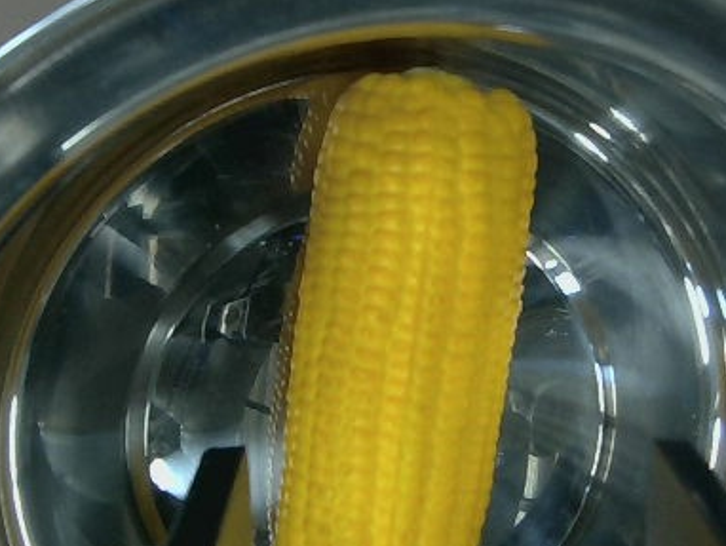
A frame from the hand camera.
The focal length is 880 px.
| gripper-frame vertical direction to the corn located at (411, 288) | up |
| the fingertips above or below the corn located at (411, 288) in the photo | below |
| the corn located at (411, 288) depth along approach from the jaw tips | 0.027 m |
